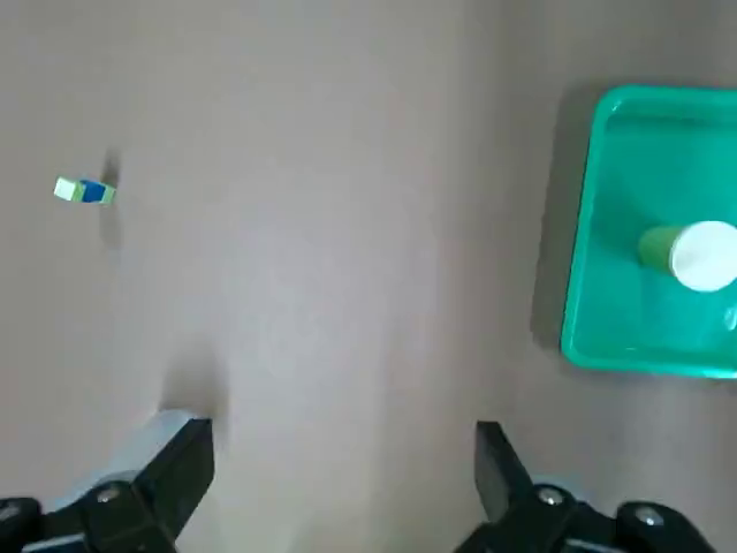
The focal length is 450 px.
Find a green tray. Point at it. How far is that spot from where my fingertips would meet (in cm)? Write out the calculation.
Where the fingertips would meet: pixel (346, 427), depth ≈ 15.6 cm
Green tray: pixel (661, 164), depth ≈ 51.2 cm
Ahead = object depth - fingertip depth = 51.2 - 15.6 = 35.6 cm
Right of the fingertips ≈ 34.5 cm
Down from the fingertips ≈ -18.8 cm
Straight-line distance = √(ahead² + right² + down²) = √(35.6² + 34.5² + (-18.8)²) = 53.0 cm
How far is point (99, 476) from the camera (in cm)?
60.1
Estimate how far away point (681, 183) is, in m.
0.51
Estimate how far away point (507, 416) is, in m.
0.56
